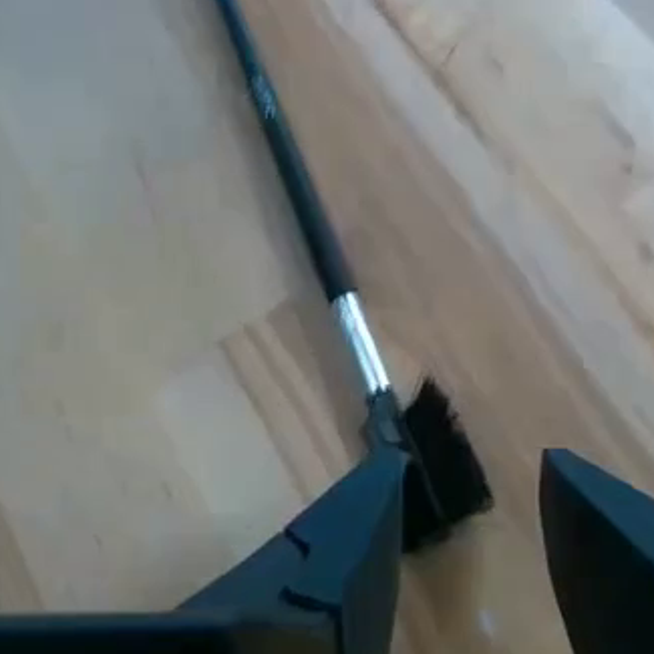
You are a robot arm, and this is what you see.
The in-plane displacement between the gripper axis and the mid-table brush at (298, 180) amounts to 1.4 in to the left and 1.7 in up.
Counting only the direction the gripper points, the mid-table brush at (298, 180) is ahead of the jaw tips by 2.0 in.
